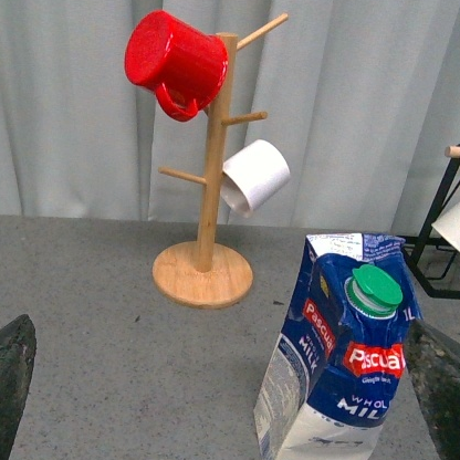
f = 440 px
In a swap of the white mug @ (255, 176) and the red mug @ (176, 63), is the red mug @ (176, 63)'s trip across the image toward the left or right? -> right
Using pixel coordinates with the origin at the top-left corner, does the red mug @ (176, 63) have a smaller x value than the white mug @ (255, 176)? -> yes
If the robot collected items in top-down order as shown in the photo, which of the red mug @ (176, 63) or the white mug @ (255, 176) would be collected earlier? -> the red mug
